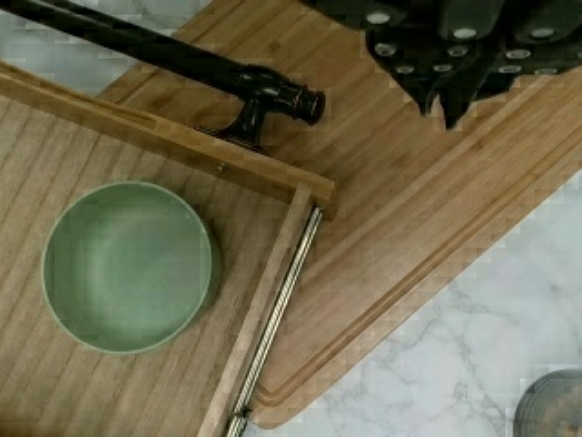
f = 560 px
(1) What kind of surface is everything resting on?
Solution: A white and grey marble-patterned surface
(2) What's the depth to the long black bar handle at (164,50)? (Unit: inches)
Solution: About 15.3 in.
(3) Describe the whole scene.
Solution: An open wooden drawer with a black bar handle and a metal slide on its side holds a round green bowl. Beneath the drawer is a wooden board with a groove along its edge, lying on a white marble-patterned surface. Black gripper fingers reach in from the top right, and part of a round, dark, see-through item shows at the lower right.
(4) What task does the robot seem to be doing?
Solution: Possibly putting a bowl in a drawer or taking it out
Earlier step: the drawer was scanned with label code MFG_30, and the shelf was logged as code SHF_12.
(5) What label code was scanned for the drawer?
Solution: MFG_30
